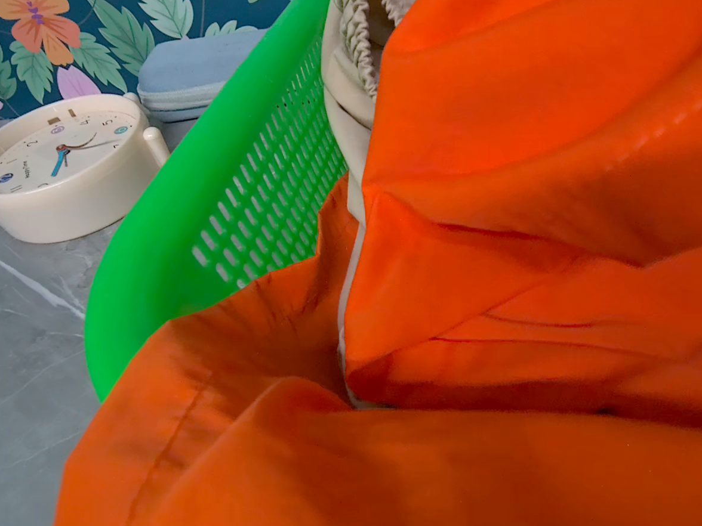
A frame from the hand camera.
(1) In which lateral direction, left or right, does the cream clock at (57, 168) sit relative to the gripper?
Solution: Left.
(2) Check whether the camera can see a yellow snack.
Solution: No.
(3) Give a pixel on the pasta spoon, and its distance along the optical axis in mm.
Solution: Pasta spoon not found.
